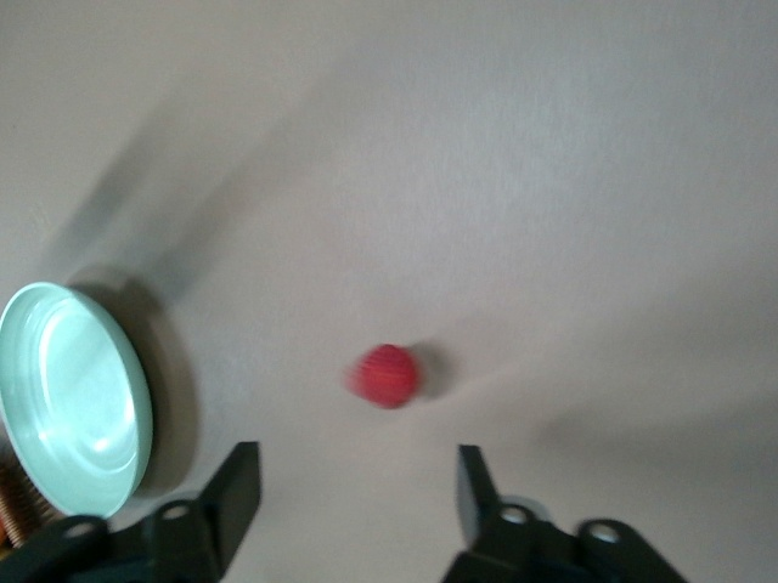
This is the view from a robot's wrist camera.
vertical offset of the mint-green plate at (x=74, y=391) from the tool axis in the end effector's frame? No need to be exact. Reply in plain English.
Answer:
The gripper's vertical error to the mint-green plate at (x=74, y=391), expressed in its own frame, is 5 centimetres down.
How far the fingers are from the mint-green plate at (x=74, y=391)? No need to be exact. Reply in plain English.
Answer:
The mint-green plate at (x=74, y=391) lies roughly 35 centimetres from the fingertips.
